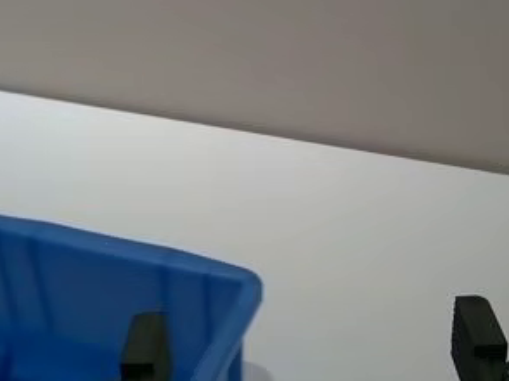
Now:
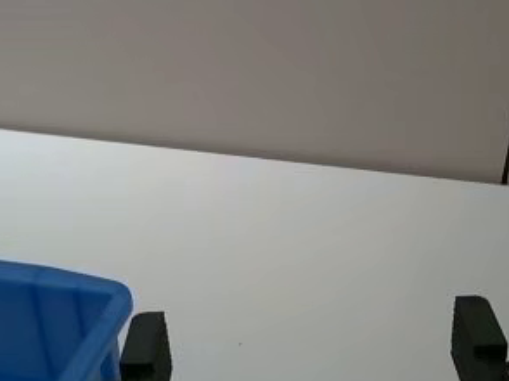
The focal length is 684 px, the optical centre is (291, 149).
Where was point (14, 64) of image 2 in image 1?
[123, 45]
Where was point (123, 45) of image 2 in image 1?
[233, 30]
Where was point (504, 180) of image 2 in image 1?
out of view
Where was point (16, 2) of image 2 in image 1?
out of view
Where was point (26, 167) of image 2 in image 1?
[132, 147]
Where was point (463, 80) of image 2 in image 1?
out of view
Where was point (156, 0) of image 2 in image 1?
out of view
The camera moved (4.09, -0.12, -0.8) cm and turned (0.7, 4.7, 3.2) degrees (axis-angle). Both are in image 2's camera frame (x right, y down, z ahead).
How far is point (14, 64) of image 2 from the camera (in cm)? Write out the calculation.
Match in image 1: (123, 45)
Lens distortion: small
Without the rotation = (123, 45) rotated by (-0.7, -4.7, -3.2) degrees = (57, 62)
Shift in x = 57 - 14 = 43 px
Pixels from centre = 57 - 291 = -234 px
Depth = (focal length · move right - pixels from centre · move ahead) / shift = (684 · 4.09 - (-234) · (-0.8)) / 43 = (2797.56 - 187.2) / 43 = 2610.36 / 43 = 60.7 cm
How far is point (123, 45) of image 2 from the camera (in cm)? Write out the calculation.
Match in image 1: (233, 30)
Lens distortion: small
Without the rotation = (233, 30) rotated by (-0.7, -4.7, -3.2) degrees = (170, 42)
Shift in x = 170 - 123 = 47 px
Pixels from centre = 170 - 291 = -121 px
Depth = (focal length · move right - pixels from centre · move ahead) / shift = (684 · 4.09 - (-121) · (-0.8)) / 47 = (2797.56 - 96.8) / 47 = 2700.76 / 47 = 57.5 cm
